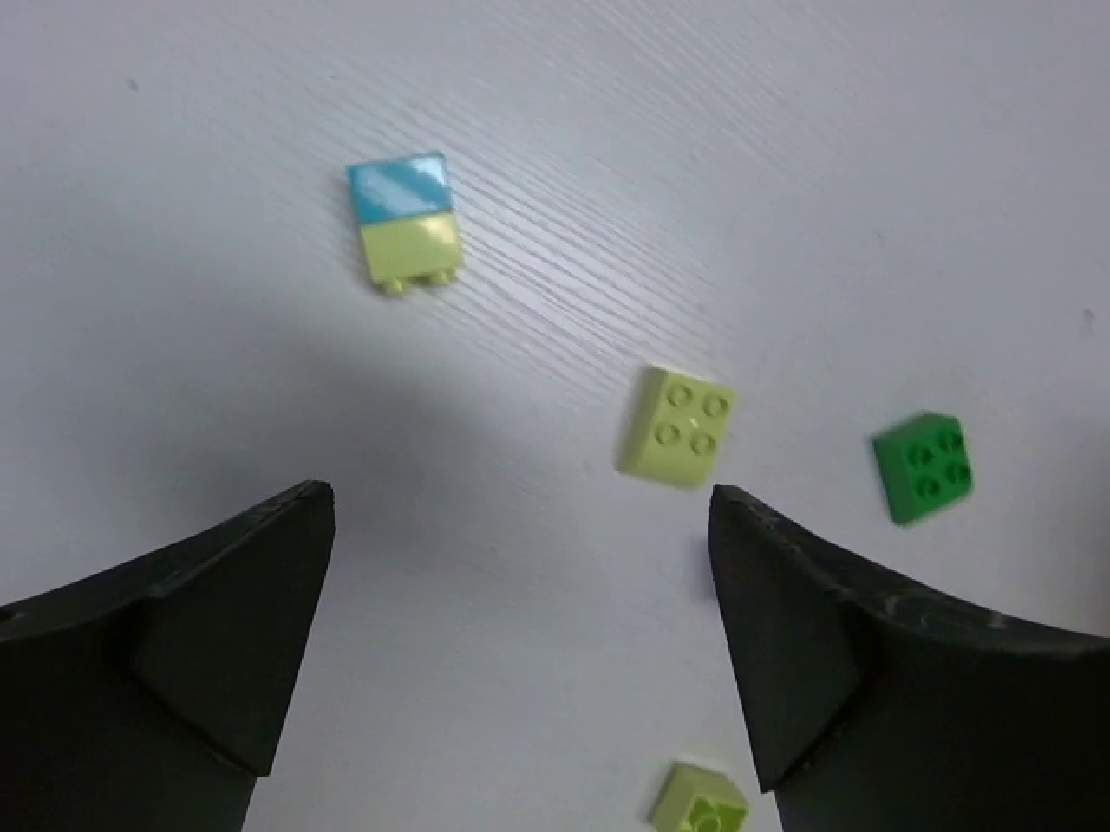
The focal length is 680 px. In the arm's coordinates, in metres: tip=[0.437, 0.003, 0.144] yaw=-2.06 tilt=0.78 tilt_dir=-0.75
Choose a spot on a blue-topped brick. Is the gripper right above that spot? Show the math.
Blue-topped brick: pixel (404, 222)
Where the gripper would land: (452, 420)
Offset right in the picture ≈ -0.018 m
Offset up in the picture ≈ 0.072 m
Picture right, in the arm's axes = (cos(yaw), sin(yaw)) = (cos(-2.06), sin(-2.06)) = (-0.470, -0.883)
Picture up, in the arm's axes = (-sin(yaw), cos(yaw)) = (0.883, -0.470)
Move = offset right * picture right + offset up * picture up = -0.018 * (-0.470, -0.883) + 0.072 * (0.883, -0.470) = (0.072, -0.018) m
Goal = tip + move = (0.437, 0.003) + (0.072, -0.018) = (0.509, -0.015) m
Distance to move = sqrt(0.072^2 + (-0.018)^2) = 0.074 m
Lined up (within 0.02 m)? 0.074 >= 0.02, so no
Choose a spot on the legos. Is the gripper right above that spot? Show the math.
Legos: pixel (680, 423)
Where the gripper would land: (452, 420)
Offset right in the picture ≈ 0.089 m
Offset up in the picture ≈ 0.000 m
Picture right, in the arm's axes = (cos(yaw), sin(yaw)) = (cos(-2.06), sin(-2.06)) = (-0.470, -0.883)
Picture up, in the arm's axes = (-sin(yaw), cos(yaw)) = (0.883, -0.470)
Move = offset right * picture right + offset up * picture up = 0.089 * (-0.470, -0.883) + 0.000 * (0.883, -0.470) = (-0.042, -0.079) m
Goal = tip + move = (0.437, 0.003) + (-0.042, -0.079) = (0.395, -0.076) m
Distance to move = sqrt((-0.042)^2 + (-0.079)^2) = 0.089 m
Lined up (within 0.02 m)? 0.089 >= 0.02, so no
